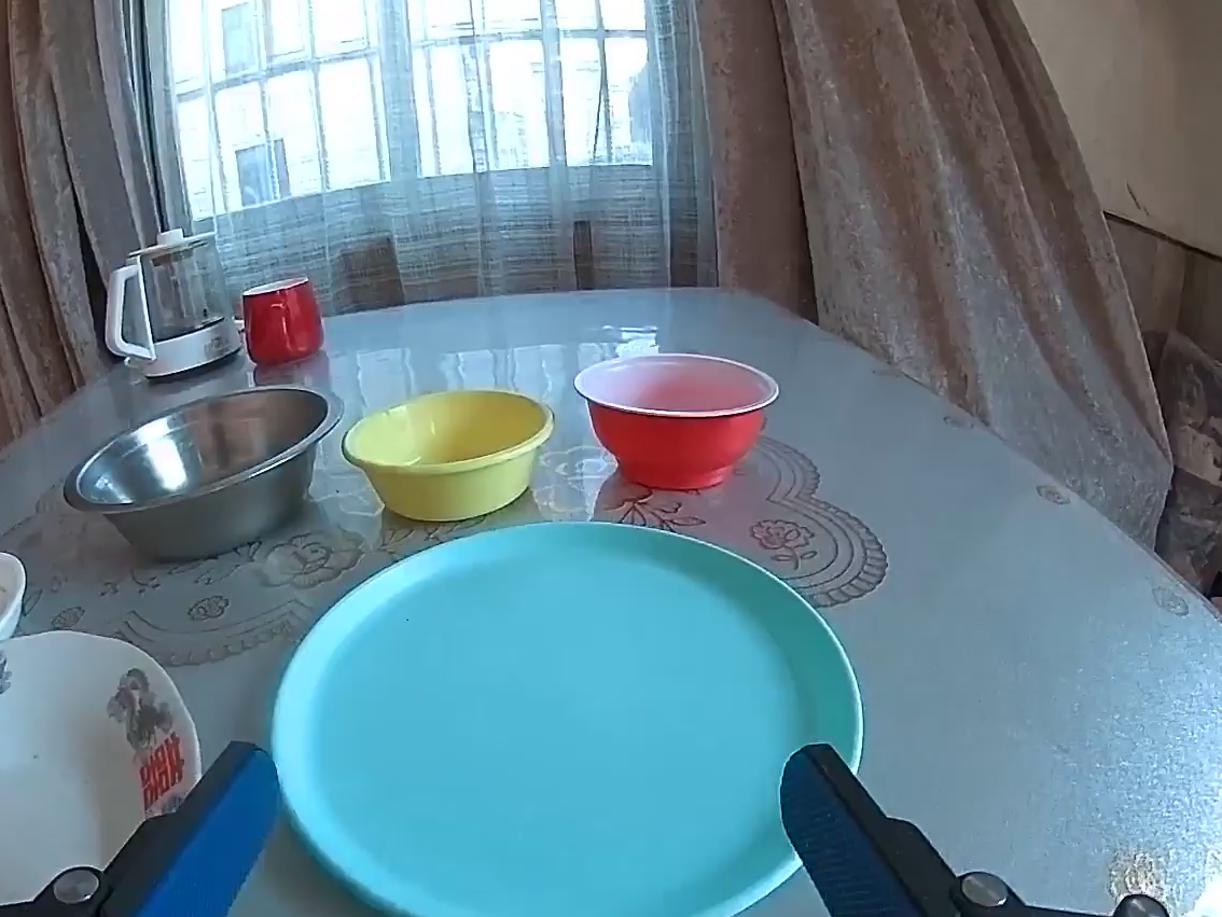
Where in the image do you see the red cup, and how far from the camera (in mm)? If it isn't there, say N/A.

<281, 319>, 652 millimetres

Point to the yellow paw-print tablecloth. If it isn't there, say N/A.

N/A

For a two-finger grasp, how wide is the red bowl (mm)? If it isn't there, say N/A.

93 millimetres

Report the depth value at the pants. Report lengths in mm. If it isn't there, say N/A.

N/A

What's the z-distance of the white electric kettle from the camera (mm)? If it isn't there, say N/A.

677 millimetres

